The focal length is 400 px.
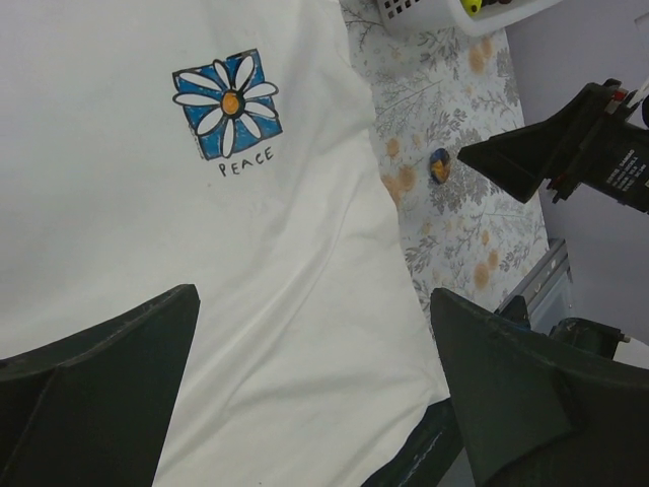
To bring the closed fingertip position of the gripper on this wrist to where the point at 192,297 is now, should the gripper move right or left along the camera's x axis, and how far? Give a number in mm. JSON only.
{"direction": "left", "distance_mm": 45}

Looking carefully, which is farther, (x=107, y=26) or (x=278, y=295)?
(x=278, y=295)

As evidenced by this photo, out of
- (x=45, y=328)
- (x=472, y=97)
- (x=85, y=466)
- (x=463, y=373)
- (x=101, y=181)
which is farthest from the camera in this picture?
(x=472, y=97)

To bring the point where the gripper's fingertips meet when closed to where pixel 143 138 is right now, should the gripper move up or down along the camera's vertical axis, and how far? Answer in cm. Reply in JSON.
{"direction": "up", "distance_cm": 9.4}

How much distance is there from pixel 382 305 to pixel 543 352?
342 mm

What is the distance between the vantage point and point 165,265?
28.5 centimetres

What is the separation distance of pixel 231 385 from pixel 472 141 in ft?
1.465

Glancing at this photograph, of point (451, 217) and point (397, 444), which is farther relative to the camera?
point (451, 217)

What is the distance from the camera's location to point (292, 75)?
33.3 centimetres

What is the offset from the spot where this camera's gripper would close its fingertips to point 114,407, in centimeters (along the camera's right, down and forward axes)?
(-4.5, 1.8, -6.0)

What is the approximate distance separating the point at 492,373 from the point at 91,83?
0.927 ft

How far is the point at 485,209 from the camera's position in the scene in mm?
566

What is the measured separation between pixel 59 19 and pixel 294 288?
250 mm

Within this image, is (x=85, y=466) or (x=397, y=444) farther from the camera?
(x=397, y=444)

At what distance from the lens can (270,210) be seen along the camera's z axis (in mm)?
335

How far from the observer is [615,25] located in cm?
54.9

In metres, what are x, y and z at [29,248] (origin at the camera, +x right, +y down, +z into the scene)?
(-0.171, 0.000, 0.235)

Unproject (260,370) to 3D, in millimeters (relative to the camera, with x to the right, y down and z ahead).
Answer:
(-46, 101, 326)

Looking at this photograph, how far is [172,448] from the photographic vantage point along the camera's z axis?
28.3 cm

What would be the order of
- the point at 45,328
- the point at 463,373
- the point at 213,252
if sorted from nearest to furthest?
1. the point at 463,373
2. the point at 45,328
3. the point at 213,252

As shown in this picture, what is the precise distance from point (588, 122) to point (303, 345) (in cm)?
29.0

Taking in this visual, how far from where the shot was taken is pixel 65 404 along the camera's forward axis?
7.2cm

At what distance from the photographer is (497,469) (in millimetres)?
95

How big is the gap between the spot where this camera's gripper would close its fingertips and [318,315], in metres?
0.224

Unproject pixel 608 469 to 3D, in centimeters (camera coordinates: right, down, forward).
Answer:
(4.7, 3.5, 6.3)

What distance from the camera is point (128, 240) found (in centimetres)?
26.9

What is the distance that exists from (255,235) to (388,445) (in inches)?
10.73
